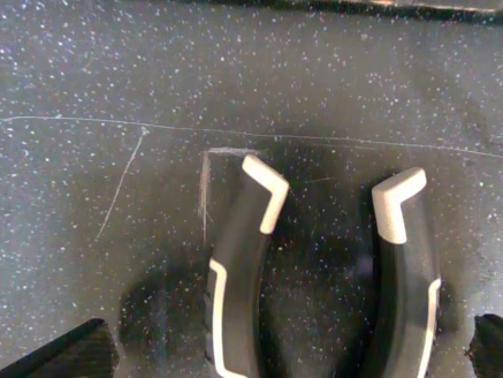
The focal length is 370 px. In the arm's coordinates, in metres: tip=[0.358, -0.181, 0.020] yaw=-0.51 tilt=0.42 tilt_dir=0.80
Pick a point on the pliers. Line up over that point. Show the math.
Pliers: at (241, 282)
Spot straight below the gripper: (283, 332)
Gap right in the image ≈ -0.010 m
Gap up in the image ≈ 0.017 m
Image right, in the arm's axes = (cos(yaw), sin(yaw)) = (cos(-0.51), sin(-0.51)) = (0.873, -0.488)
Image up, in the arm's axes = (-sin(yaw), cos(yaw)) = (0.488, 0.873)
Move = gap right · image right + gap up · image up = -0.010 · (0.873, -0.488) + 0.017 · (0.488, 0.873) = (0.000, 0.020) m
New position = tip + move = (0.358, -0.181) + (0.000, 0.020) = (0.358, -0.161) m
Length of the move = √(0.000² + 0.020²) = 0.02000 m
Lined up before the move (within 0.02 m)? 0.02000 ≥ 0.02, so no
